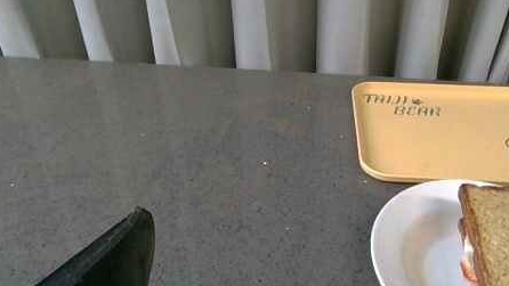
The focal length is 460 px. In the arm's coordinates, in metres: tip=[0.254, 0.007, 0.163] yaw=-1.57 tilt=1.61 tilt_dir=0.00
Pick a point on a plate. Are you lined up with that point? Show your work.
Plate: pixel (415, 237)
Going straight down, the gripper lands: below the image
Error right in the image ~ 0.110 m
Error up in the image ~ 0.238 m
Image right, in the arm's axes = (cos(yaw), sin(yaw)) = (cos(-1.57), sin(-1.57)) = (0.001, -1.000)
Image up, in the arm's axes = (-sin(yaw), cos(yaw)) = (1.000, 0.001)
Move = error right * image right + error up * image up = 0.110 * (0.001, -1.000) + 0.238 * (1.000, 0.001) = (0.238, -0.110) m
Goal = tip + move = (0.254, 0.007) + (0.238, -0.110) = (0.492, -0.103) m
Distance to move = sqrt(0.238**2 + (-0.110)**2) = 0.262 m
Lined up (within 0.02 m)? 0.262 >= 0.02, so no
